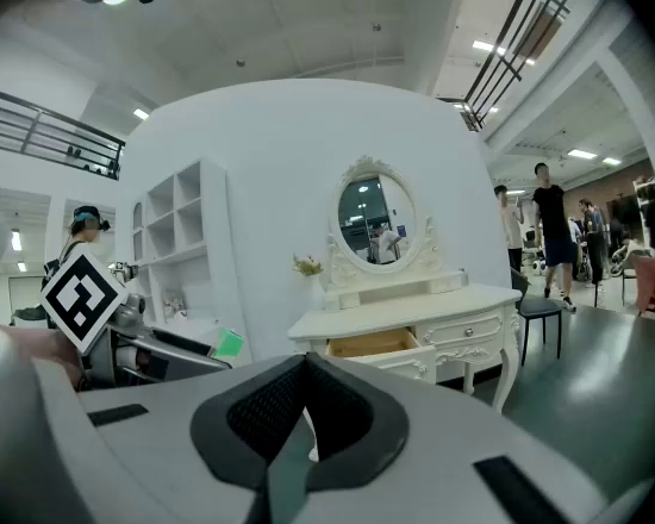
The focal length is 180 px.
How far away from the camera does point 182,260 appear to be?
45.72 inches

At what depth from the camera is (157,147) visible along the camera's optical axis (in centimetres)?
131.9

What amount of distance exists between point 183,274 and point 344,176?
4.843 ft

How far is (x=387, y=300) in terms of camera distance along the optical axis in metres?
0.921

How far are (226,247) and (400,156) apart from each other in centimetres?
128.8

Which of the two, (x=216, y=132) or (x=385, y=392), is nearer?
(x=385, y=392)

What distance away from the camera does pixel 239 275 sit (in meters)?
1.166

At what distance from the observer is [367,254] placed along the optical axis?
1053 mm

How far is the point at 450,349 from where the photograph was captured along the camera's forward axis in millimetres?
583

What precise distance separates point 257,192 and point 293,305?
81.6cm

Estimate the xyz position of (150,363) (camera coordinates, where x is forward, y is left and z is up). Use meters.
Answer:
(0.095, 0.144, -0.085)

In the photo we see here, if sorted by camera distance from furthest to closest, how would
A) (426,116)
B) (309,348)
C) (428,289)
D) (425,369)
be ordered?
(426,116)
(428,289)
(309,348)
(425,369)

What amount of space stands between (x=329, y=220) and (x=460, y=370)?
1.052 meters

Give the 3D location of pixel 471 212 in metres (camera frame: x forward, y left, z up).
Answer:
(0.957, -0.891, 0.304)

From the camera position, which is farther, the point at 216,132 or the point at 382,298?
the point at 216,132

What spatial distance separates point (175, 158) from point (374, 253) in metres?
2.029

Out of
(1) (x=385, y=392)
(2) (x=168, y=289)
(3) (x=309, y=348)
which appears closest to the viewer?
(1) (x=385, y=392)

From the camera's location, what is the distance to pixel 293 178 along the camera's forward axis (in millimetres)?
1110

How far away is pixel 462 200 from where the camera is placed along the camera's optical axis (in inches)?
37.98

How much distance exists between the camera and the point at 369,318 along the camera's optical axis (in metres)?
0.714

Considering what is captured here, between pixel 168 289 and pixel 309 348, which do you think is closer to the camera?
pixel 309 348

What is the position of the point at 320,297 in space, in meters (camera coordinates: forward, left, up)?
(0.982, 0.035, -0.195)

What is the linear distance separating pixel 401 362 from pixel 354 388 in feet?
1.545
